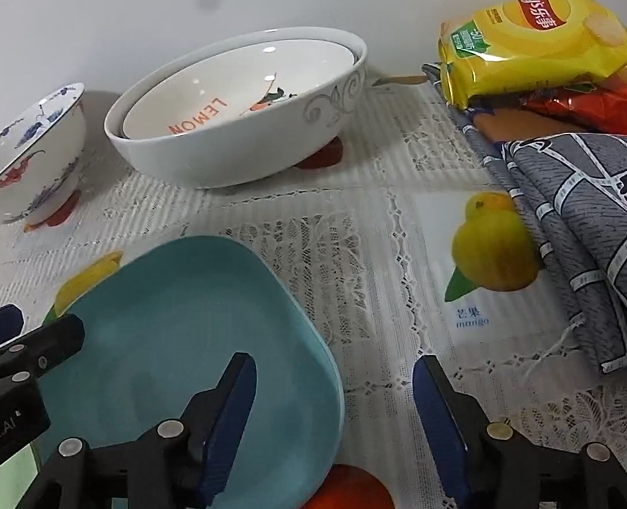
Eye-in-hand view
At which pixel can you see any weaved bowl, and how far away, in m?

The camera can't see the weaved bowl from here.

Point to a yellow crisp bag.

(x=533, y=48)

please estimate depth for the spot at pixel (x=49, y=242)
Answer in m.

About 0.247m.

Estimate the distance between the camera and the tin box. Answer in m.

There isn't a tin box in this view.

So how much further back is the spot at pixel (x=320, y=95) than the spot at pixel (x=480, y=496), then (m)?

About 0.122m.

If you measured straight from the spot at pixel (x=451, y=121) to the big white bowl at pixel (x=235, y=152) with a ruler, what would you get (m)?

About 0.181m.

